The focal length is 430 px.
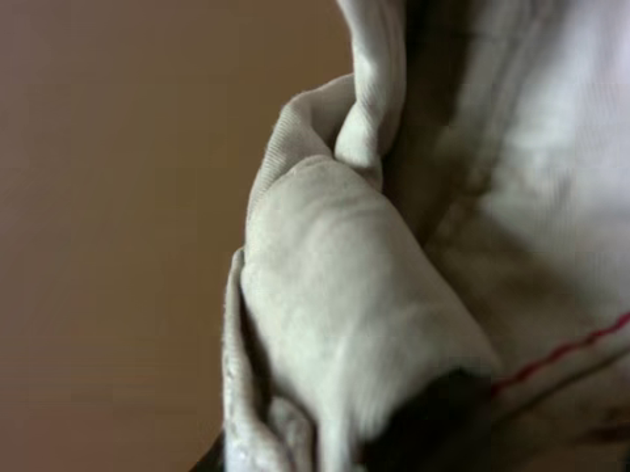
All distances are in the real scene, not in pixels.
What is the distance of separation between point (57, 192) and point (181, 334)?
0.128 m

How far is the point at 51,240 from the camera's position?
0.940 feet

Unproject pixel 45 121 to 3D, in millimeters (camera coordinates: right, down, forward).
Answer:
(-177, -76, 279)

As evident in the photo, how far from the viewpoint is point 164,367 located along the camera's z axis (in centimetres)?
30.8

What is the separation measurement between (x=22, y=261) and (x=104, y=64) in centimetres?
14.2

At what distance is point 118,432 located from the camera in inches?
12.77

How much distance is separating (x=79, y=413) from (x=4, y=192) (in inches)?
6.56

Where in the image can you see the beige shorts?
(349, 277)

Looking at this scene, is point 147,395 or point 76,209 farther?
point 147,395

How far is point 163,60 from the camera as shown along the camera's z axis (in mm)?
279

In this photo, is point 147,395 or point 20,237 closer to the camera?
point 20,237

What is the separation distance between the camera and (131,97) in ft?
0.920

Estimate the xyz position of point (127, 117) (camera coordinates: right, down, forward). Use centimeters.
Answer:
(-12.4, -7.9, 28.2)

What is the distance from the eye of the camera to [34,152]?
0.280 meters

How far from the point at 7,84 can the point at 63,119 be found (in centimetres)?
4.1

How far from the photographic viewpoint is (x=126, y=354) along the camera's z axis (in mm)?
302

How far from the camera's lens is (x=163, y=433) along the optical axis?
0.333m
